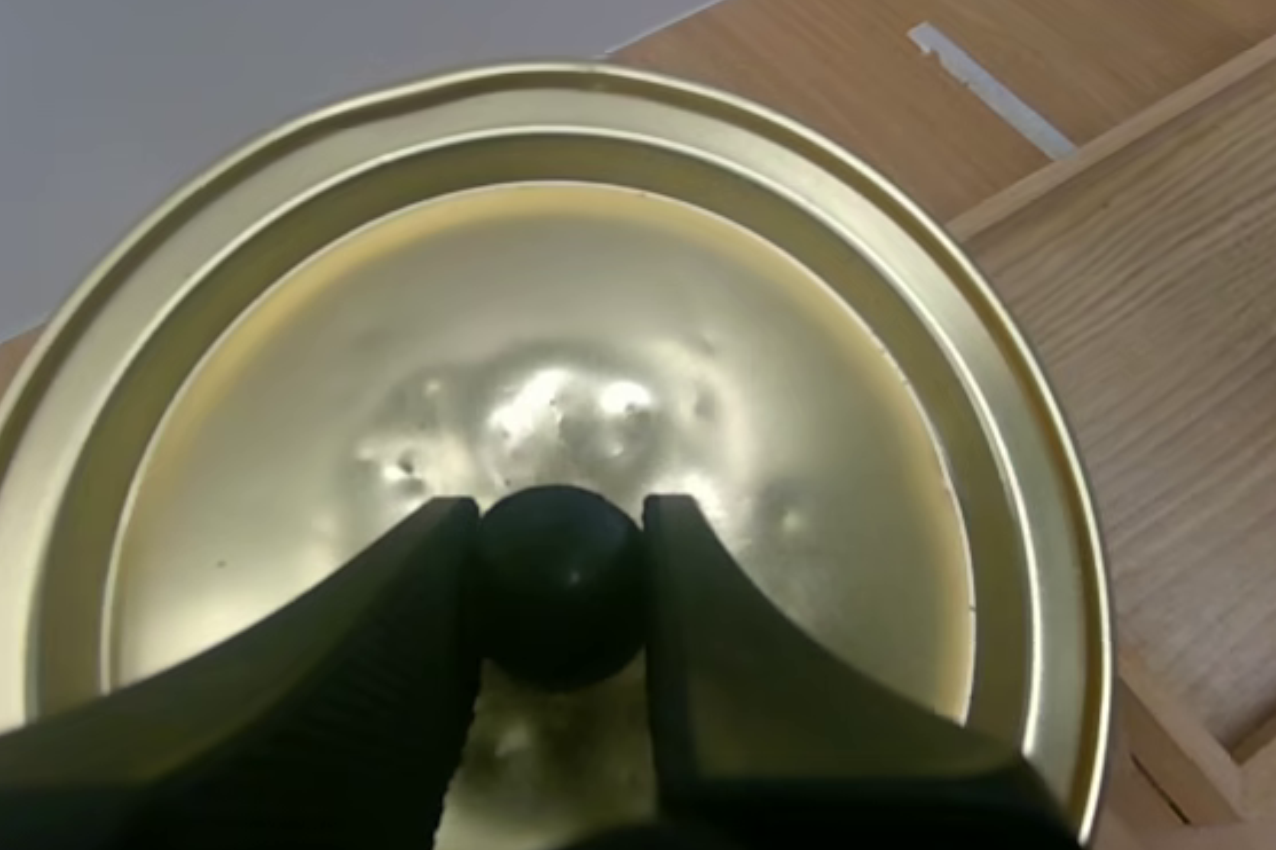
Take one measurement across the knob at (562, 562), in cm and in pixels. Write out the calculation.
True size ≈ 2.5 cm
Endpoints: (562, 486), (562, 688)
Size in pixels = 688 - 486 = 202 px
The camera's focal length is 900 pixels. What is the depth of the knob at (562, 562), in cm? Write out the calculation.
Depth = focal length × true size / size in pixels = 900 × 2.5 / 202 = 11.1 cm
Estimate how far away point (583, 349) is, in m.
0.15
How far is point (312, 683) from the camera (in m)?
0.07
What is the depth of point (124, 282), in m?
0.14
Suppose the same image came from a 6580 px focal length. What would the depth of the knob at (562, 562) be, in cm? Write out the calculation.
Depth = focal length × true size / size in pixels = 6580 × 2.5 / 202 = 81.4 cm
